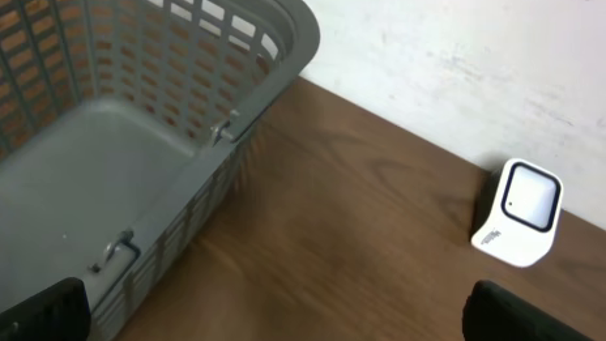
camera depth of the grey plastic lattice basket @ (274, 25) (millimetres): 371
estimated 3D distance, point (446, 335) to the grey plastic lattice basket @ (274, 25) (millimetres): 416
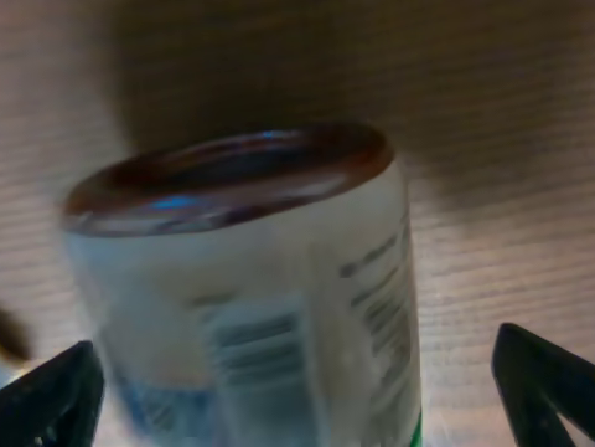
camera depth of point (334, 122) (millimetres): 110
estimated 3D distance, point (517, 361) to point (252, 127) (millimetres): 84
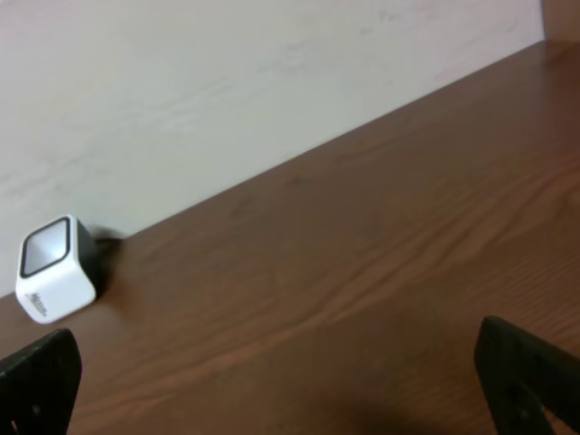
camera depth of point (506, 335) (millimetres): 86
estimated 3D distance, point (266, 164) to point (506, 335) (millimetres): 549
